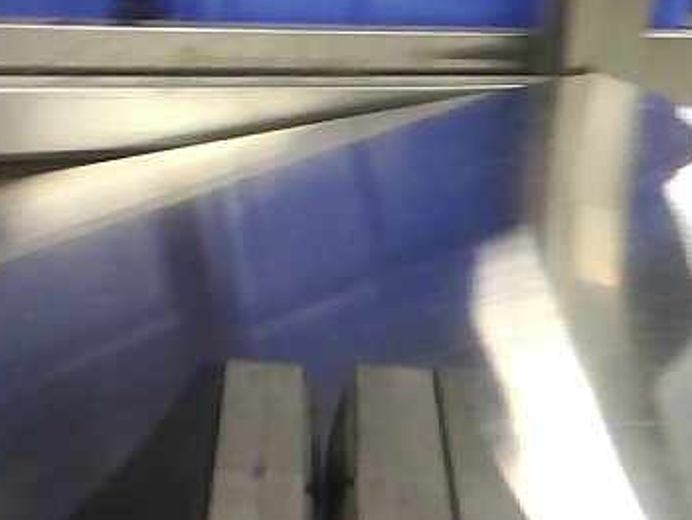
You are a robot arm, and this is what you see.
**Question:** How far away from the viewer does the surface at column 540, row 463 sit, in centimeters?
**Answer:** 33.5 cm

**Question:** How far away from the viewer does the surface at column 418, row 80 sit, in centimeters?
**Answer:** 68.4 cm

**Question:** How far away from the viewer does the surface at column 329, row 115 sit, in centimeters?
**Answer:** 64.4 cm

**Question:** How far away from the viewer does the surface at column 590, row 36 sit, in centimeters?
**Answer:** 71.7 cm

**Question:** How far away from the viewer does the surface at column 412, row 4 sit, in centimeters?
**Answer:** 72.5 cm

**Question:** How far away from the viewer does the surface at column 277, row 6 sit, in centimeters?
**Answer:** 68.3 cm

